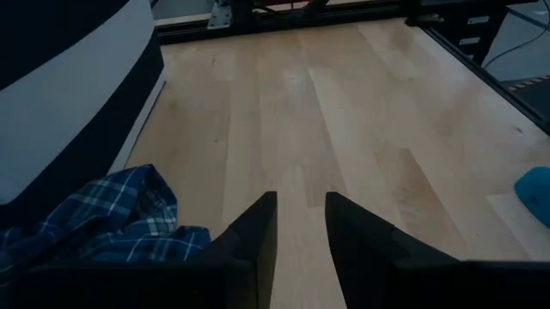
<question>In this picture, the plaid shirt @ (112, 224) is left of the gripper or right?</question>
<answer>left</answer>
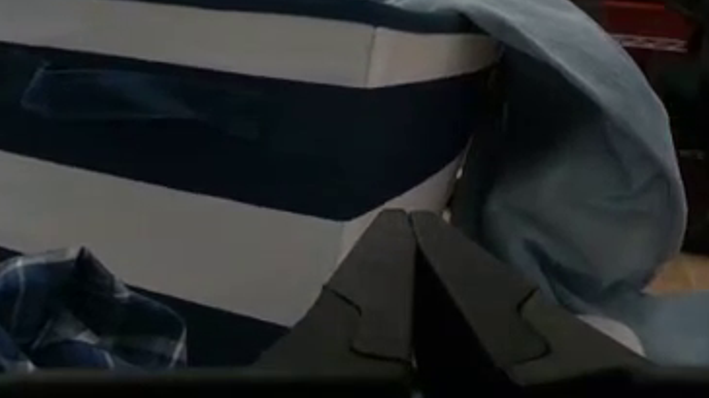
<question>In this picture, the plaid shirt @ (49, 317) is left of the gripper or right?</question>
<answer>left</answer>
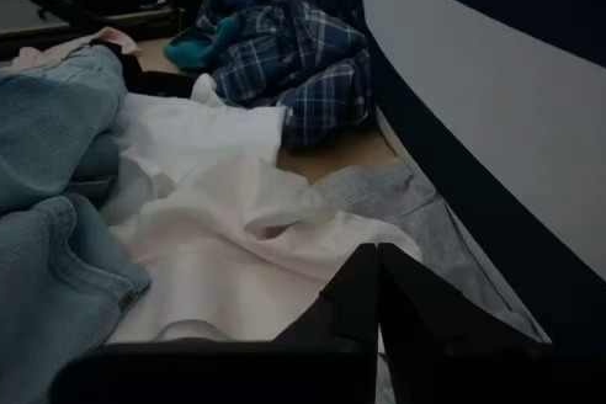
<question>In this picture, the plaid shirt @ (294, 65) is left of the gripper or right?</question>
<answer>left</answer>
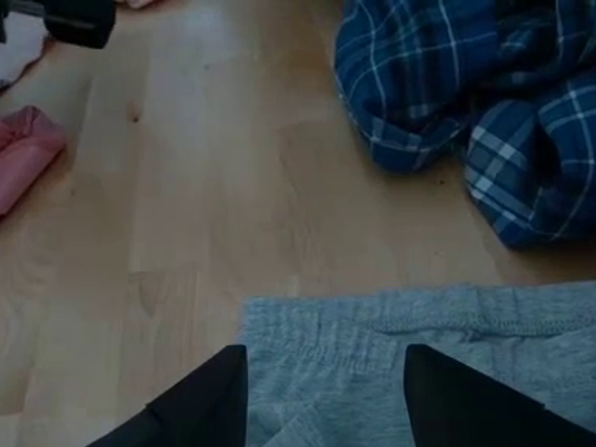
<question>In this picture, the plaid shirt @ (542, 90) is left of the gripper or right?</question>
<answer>right</answer>
